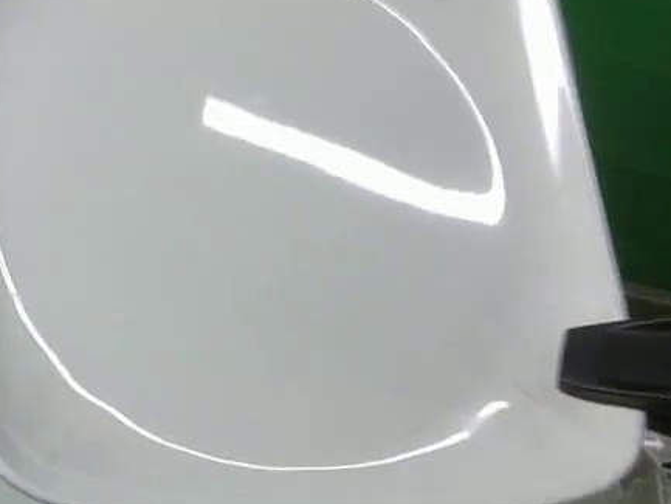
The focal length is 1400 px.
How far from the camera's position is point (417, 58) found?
20.31 inches

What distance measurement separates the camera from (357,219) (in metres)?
0.494

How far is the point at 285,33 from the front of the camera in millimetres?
503

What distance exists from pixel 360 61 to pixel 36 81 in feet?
0.387

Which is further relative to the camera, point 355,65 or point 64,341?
point 355,65

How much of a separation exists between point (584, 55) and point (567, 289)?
257 mm

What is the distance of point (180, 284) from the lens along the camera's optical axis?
0.460 m

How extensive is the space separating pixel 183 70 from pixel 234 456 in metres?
0.136

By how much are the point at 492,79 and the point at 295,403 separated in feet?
0.466

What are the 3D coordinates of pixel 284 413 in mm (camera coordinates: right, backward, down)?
(-16, -457, 52)

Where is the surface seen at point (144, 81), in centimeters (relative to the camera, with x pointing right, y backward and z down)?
(-6.5, -47.8, -5.9)

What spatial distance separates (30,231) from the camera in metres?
0.443

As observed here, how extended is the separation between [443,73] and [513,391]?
0.116 metres

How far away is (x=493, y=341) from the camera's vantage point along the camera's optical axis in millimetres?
497

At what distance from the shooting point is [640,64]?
0.735m

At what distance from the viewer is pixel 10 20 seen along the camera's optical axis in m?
0.464

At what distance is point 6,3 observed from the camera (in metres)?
0.464

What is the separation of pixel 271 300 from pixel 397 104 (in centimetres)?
8.9

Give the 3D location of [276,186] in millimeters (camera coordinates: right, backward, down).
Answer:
(-20, -486, -22)
